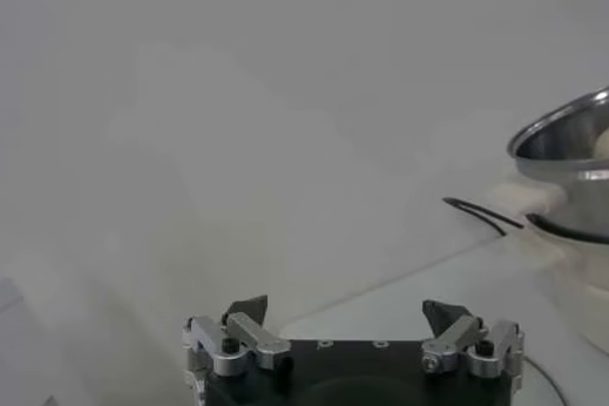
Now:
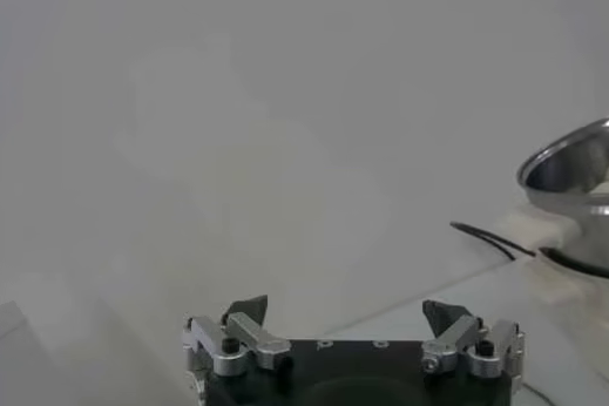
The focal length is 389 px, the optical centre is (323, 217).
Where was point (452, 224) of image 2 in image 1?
[444, 199]
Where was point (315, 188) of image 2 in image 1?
[308, 164]
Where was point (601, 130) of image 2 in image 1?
[591, 104]
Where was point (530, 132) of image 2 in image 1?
[522, 108]
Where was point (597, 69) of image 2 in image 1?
[589, 45]
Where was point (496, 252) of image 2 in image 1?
[487, 227]
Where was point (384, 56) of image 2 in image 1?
[377, 31]
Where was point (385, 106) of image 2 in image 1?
[378, 81]
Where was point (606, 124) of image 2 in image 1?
[595, 98]
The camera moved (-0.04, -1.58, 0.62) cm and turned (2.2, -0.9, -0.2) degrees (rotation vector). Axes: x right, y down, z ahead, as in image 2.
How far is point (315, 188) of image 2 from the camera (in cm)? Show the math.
In image 1: (308, 164)
Lens distortion: small
Without the rotation = (308, 164) rotated by (-2.2, 0.9, 0.2) degrees = (314, 179)
Parallax in y = 179 − 188 = -9 px, too small to triangulate
Depth by eye ≈ 64.7 cm
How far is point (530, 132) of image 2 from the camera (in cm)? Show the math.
In image 1: (522, 108)
Lens distortion: small
Without the rotation = (522, 108) rotated by (-2.2, 0.9, 0.2) degrees = (528, 124)
Parallax in y = 124 − 132 = -8 px, too small to triangulate
Depth by eye ≈ 63.8 cm
